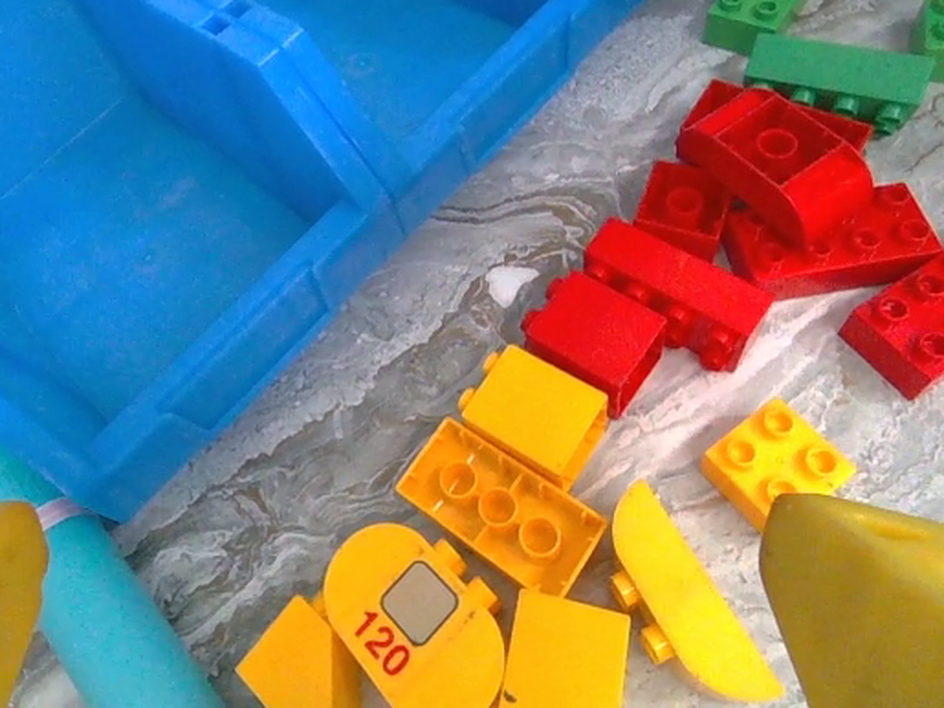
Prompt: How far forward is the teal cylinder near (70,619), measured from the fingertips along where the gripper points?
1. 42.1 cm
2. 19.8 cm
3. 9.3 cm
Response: 3

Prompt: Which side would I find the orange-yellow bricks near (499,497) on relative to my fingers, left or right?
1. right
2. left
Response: 1

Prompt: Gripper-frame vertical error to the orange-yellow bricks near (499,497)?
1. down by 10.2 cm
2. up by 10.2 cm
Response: 1

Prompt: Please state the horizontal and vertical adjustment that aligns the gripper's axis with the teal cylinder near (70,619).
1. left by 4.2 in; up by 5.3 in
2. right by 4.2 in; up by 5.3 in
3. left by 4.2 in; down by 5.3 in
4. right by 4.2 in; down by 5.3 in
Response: 3

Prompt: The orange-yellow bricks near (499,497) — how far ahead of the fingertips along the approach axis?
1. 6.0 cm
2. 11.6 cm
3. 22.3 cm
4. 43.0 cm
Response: 2

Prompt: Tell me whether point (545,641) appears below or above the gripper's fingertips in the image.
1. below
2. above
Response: 1

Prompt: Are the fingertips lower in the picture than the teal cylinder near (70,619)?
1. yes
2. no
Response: 2

